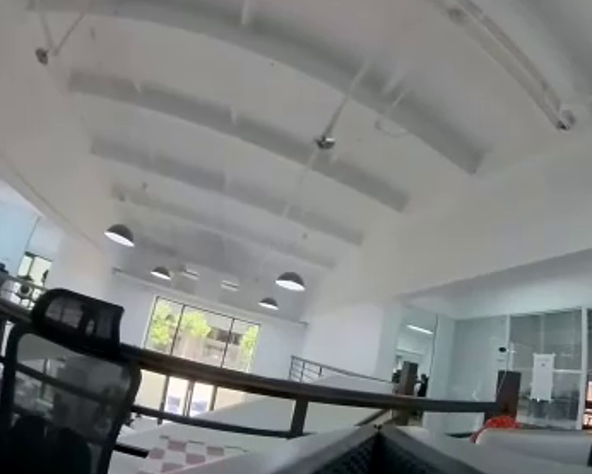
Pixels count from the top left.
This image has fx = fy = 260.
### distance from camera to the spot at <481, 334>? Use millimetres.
Approximately 3657 mm.

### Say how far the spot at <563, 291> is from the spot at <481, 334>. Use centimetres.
Approximately 214.8 cm.

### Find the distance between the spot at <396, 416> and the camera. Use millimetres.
Approximately 2449 mm.

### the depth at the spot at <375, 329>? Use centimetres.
Approximately 409.1 cm.

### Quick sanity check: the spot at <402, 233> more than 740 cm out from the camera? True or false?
False.

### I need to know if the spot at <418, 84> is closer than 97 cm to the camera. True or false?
False.

